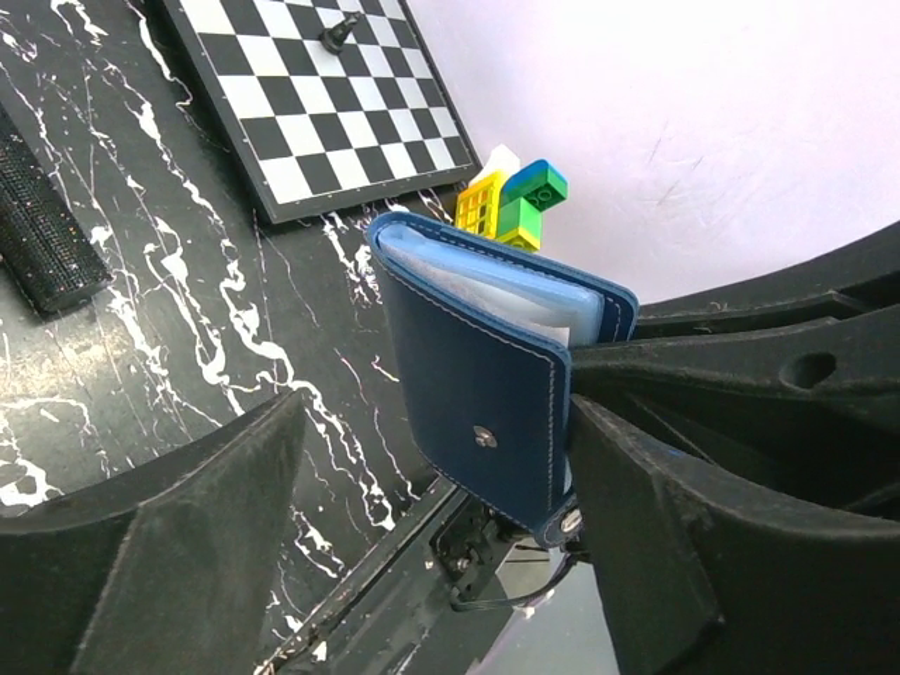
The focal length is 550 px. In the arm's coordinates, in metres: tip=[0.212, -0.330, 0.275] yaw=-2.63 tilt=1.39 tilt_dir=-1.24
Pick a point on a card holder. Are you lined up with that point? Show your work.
Card holder: pixel (485, 315)
Spot straight below the gripper: (432, 409)
Error right in the image ~ -0.007 m (measured in the arm's xy plane; from this camera angle, the point appears right of the landing spot)
Error up in the image ~ 0.016 m
Image right, in the arm's axes = (cos(yaw), sin(yaw)) = (cos(-2.63), sin(-2.63)) = (-0.872, -0.490)
Image up, in the arm's axes = (-sin(yaw), cos(yaw)) = (0.490, -0.872)
Move = error right * image right + error up * image up = -0.007 * (-0.872, -0.490) + 0.016 * (0.490, -0.872) = (0.014, -0.011) m
New position = tip + move = (0.212, -0.330) + (0.014, -0.011) = (0.226, -0.341) m
Distance to move = sqrt(0.014**2 + (-0.011)**2) = 0.018 m
Lined up (within 0.02 m)? 0.018 < 0.02, so yes
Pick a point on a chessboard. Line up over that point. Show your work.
Chessboard: pixel (329, 132)
Spot straight below the gripper: (432, 409)
Error right in the image ~ 0.089 m (measured in the arm's xy plane; from this camera angle, the point appears left of the landing spot)
Error up in the image ~ 0.328 m
Image right, in the arm's axes = (cos(yaw), sin(yaw)) = (cos(-2.63), sin(-2.63)) = (-0.872, -0.490)
Image up, in the arm's axes = (-sin(yaw), cos(yaw)) = (0.490, -0.872)
Move = error right * image right + error up * image up = 0.089 * (-0.872, -0.490) + 0.328 * (0.490, -0.872) = (0.083, -0.330) m
New position = tip + move = (0.212, -0.330) + (0.083, -0.330) = (0.295, -0.660) m
Distance to move = sqrt(0.083**2 + (-0.330)**2) = 0.340 m
Lined up before moving (within 0.02 m)? 0.340 >= 0.02, so no
